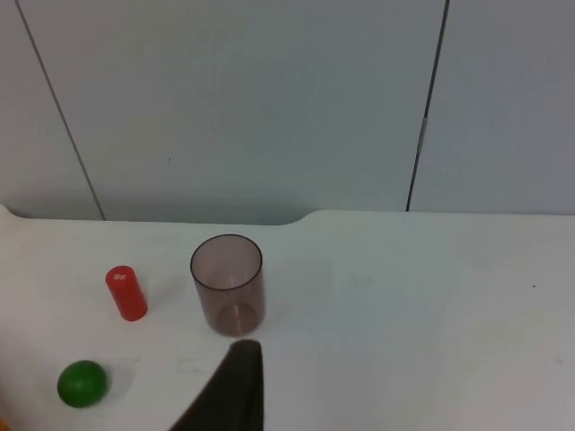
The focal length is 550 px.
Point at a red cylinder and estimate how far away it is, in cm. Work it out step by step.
Location: (122, 285)
Endpoints: (114, 298), (139, 287)
Span in pixels = sqrt((139 - 114)**2 + (298 - 287)**2) = 27 px
Actual span ~ 2.7 cm
Distance from the camera = focal length * actual span / span in pixels = 550 * 2.7 / 27 = 55.0 cm
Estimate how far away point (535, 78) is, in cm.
54.8
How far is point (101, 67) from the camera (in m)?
0.573
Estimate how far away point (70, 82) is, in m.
0.589
